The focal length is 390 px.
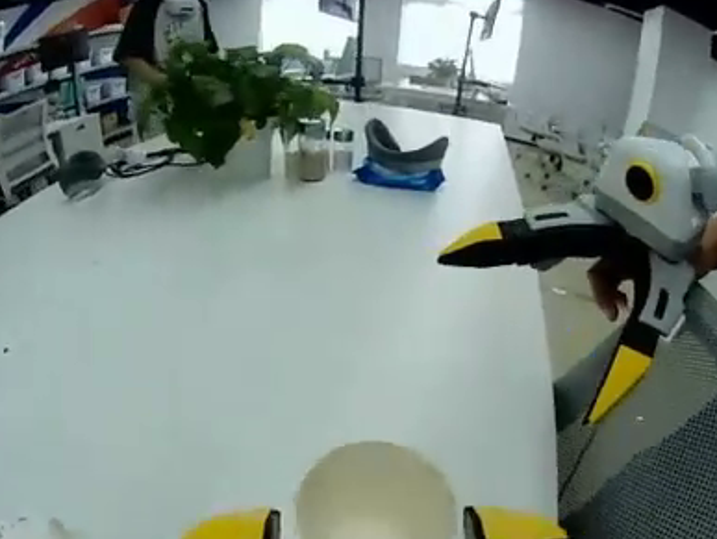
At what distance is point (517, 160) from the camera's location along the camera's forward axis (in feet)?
14.487

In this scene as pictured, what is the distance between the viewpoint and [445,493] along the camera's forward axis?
150 mm

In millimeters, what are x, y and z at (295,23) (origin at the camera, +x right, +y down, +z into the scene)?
(-944, -3741, 5011)

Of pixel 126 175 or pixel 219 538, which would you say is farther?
pixel 126 175

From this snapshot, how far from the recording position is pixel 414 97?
3.252m

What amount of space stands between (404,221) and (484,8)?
17.766 feet

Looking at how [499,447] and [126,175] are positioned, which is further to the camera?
[126,175]

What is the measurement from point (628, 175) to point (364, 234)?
414mm

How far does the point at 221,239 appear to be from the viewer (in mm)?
556

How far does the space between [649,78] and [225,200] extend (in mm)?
5019

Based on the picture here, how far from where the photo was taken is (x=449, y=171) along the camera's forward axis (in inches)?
35.71

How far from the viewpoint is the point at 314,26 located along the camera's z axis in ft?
16.283

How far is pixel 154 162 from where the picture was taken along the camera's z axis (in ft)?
2.999

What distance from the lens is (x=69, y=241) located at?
1.838ft

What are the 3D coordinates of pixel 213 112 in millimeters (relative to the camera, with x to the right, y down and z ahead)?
(-257, -291, 636)

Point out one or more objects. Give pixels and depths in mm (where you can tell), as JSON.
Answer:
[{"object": "grey mesh chair", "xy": [686, 515]}, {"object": "potted plant", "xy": [221, 97], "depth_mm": 601}, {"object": "blue cloth", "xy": [393, 180], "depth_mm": 758}]

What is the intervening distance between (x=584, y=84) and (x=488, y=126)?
4107 mm

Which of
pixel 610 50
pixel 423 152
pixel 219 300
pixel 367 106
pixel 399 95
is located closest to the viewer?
pixel 219 300
